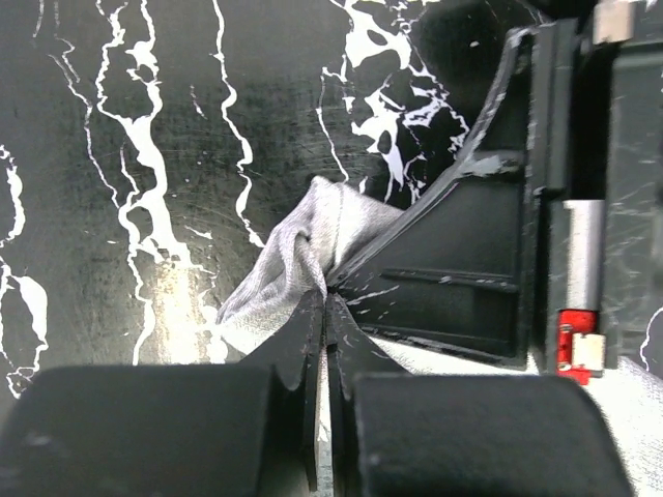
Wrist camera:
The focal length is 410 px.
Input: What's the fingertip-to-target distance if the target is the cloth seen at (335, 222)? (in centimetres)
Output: 3.2 cm away.
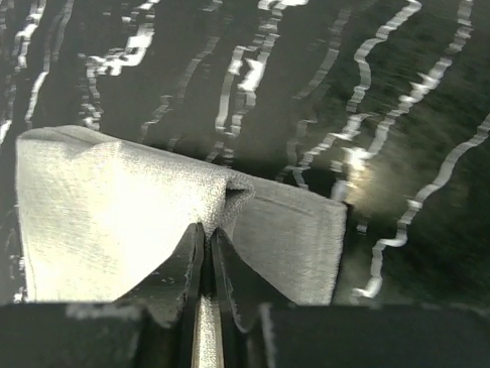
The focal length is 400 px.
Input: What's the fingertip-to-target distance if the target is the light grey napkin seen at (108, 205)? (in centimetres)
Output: 11.3 cm away.
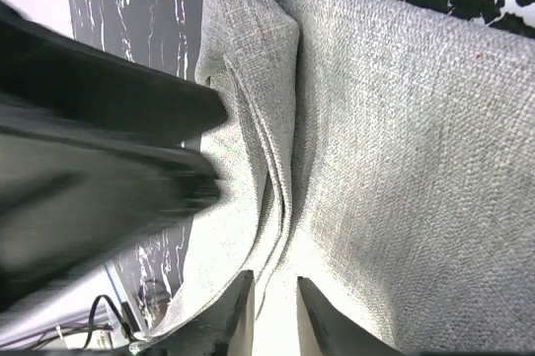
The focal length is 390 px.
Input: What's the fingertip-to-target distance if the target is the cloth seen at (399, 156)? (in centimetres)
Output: 6.6 cm away.
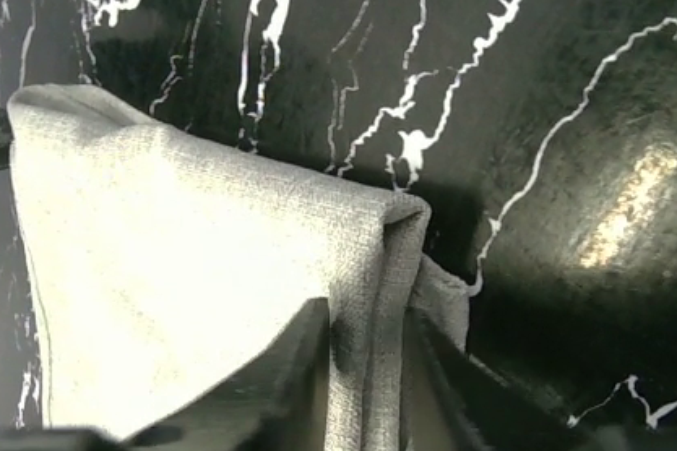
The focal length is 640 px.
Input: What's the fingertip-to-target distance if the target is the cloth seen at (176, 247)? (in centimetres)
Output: 8.4 cm away.
